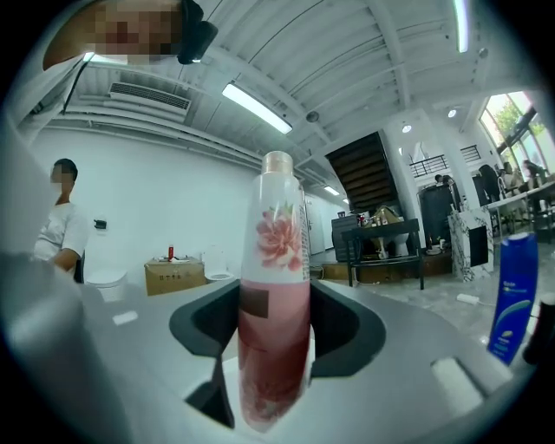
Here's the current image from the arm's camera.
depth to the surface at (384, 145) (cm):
232
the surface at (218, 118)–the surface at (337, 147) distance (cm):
248
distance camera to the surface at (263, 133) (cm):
233
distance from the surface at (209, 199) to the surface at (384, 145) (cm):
396
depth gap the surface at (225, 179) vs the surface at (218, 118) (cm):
64
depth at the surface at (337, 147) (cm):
255
